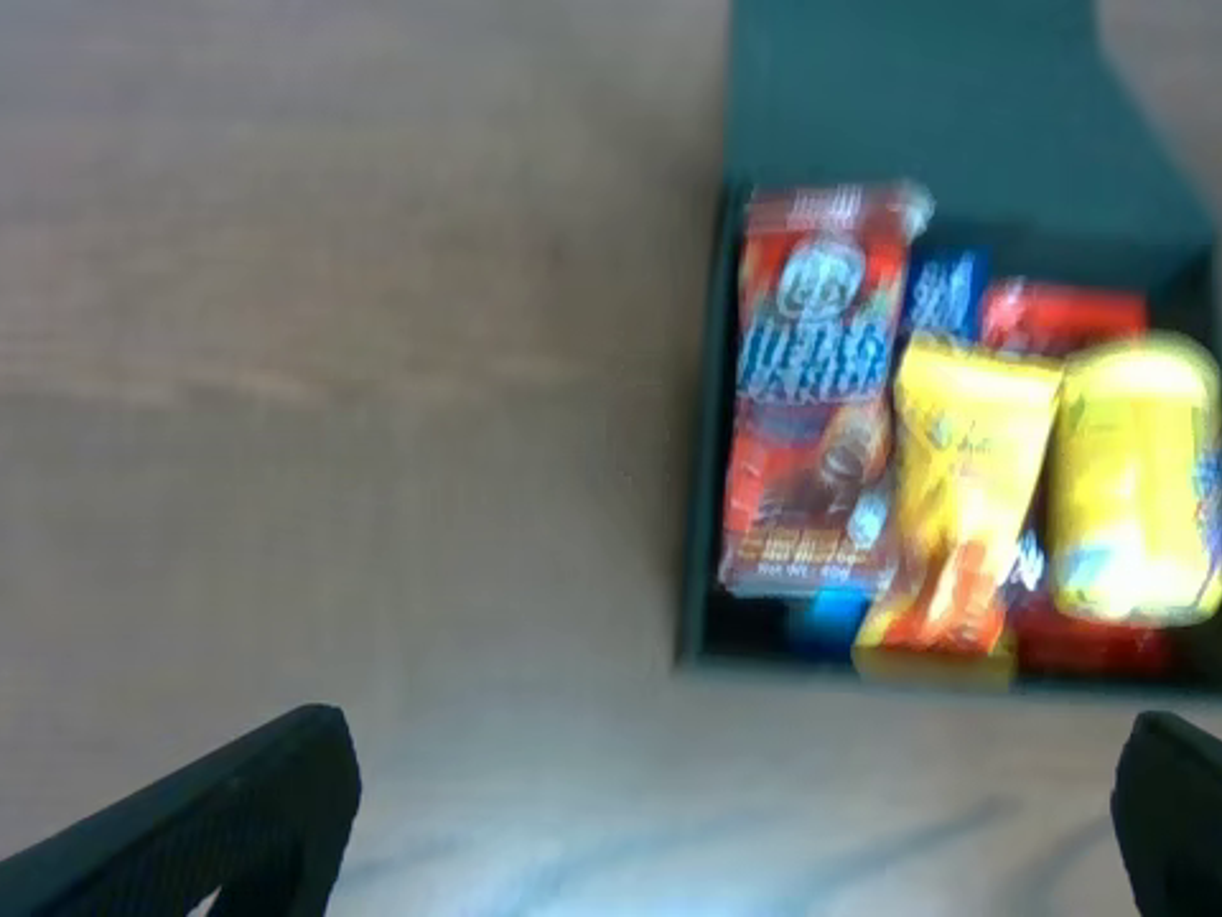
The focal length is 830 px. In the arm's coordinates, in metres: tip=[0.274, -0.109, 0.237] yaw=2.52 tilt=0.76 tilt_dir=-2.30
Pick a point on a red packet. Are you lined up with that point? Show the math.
Red packet: pixel (828, 233)
Spot straight below the gripper: (663, 722)
Error right in the image: about 0.053 m
Error up in the image: about 0.172 m
Image right, in the arm's axes = (cos(yaw), sin(yaw)) = (cos(2.52), sin(2.52)) = (-0.813, 0.582)
Image up, in the arm's axes = (-sin(yaw), cos(yaw)) = (-0.582, -0.813)
Move = error right * image right + error up * image up = 0.053 * (-0.813, 0.582) + 0.172 * (-0.582, -0.813) = (-0.143, -0.109) m
New position = tip + move = (0.274, -0.109) + (-0.143, -0.109) = (0.131, -0.218) m
Distance to move = sqrt((-0.143)^2 + (-0.109)^2) = 0.180 m
Lined up (within 0.02 m)? 0.180 >= 0.02, so no
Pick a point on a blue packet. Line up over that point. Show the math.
Blue packet: pixel (945, 284)
Spot straight below the gripper: (663, 722)
Error right in the image: about 0.107 m
Error up in the image: about 0.170 m
Image right, in the arm's axes = (cos(yaw), sin(yaw)) = (cos(2.52), sin(2.52)) = (-0.813, 0.582)
Image up, in the arm's axes = (-sin(yaw), cos(yaw)) = (-0.582, -0.813)
Move = error right * image right + error up * image up = 0.107 * (-0.813, 0.582) + 0.170 * (-0.582, -0.813) = (-0.186, -0.076) m
New position = tip + move = (0.274, -0.109) + (-0.186, -0.076) = (0.088, -0.185) m
Distance to move = sqrt((-0.186)^2 + (-0.076)^2) = 0.201 m
Lined up to begin with (within 0.02 m)? 0.201 >= 0.02, so no
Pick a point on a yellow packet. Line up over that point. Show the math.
Yellow packet: pixel (973, 398)
Spot straight below the gripper: (663, 722)
Error right in the image: about 0.104 m
Error up in the image: about 0.112 m
Image right, in the arm's axes = (cos(yaw), sin(yaw)) = (cos(2.52), sin(2.52)) = (-0.813, 0.582)
Image up, in the arm's axes = (-sin(yaw), cos(yaw)) = (-0.582, -0.813)
Move = error right * image right + error up * image up = 0.104 * (-0.813, 0.582) + 0.112 * (-0.582, -0.813) = (-0.150, -0.031) m
New position = tip + move = (0.274, -0.109) + (-0.150, -0.031) = (0.124, -0.140) m
Distance to move = sqrt((-0.150)^2 + (-0.031)^2) = 0.153 m
Lined up to begin with (within 0.02 m)? 0.153 >= 0.02, so no
